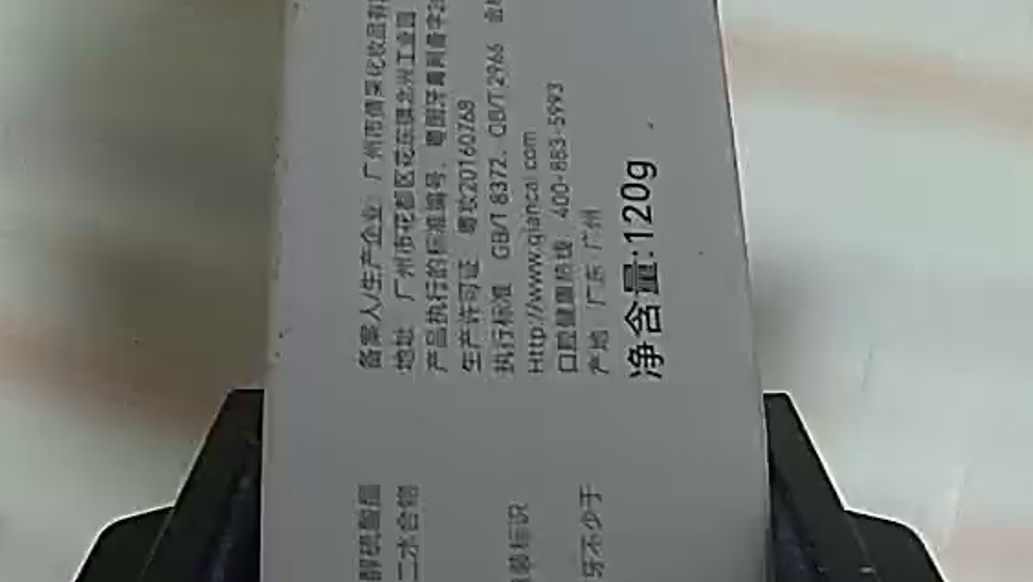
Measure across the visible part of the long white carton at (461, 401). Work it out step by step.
Actual size ≈ 4.5 cm
Edges: (264, 403), (761, 400)
Apparent size = √((761 − 264)² + (403 − 400)²) = 497 px
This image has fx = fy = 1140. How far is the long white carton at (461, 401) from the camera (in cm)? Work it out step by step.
Distance from the camera = focal length × actual size ÷ apparent size = 1140 × 4.5 ÷ 497 = 10.3 cm
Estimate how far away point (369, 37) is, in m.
0.111
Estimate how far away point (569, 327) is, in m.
0.102
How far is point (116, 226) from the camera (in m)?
0.224
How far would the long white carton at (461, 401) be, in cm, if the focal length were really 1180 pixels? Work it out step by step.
Distance from the camera = focal length × actual size ÷ apparent size = 1180 × 4.5 ÷ 497 = 10.7 cm
